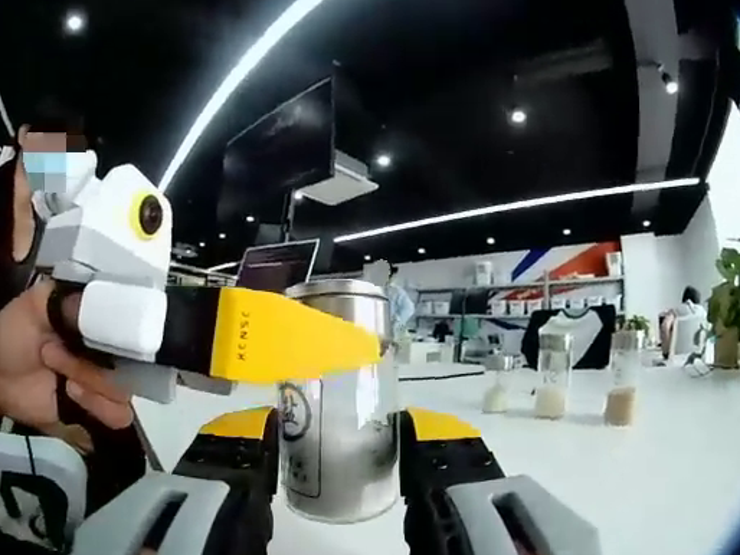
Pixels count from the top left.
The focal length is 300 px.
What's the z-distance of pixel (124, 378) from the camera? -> Around 91 mm
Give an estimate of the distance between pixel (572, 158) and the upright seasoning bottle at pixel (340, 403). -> Around 3994 mm
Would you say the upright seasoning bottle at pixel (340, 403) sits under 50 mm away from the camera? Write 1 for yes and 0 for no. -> 0
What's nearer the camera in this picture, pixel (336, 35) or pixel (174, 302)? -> Pixel (174, 302)
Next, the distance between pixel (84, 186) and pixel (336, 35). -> Around 2628 mm
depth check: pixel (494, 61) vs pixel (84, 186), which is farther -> Pixel (494, 61)
